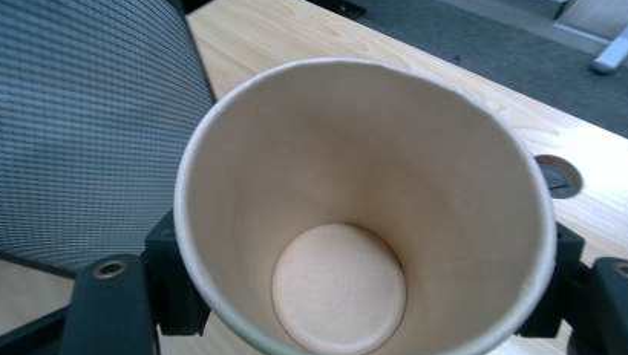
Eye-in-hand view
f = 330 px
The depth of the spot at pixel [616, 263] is 6.5 centimeters.
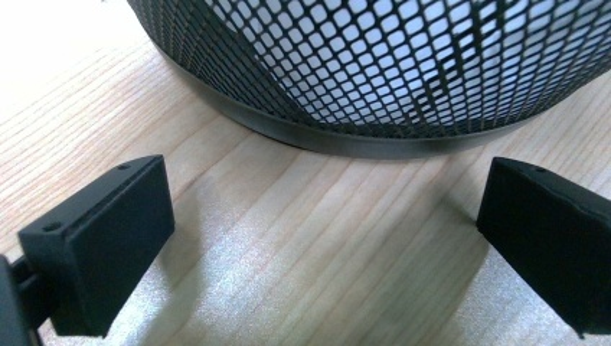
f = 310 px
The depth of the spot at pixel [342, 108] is 9.6 centimeters.
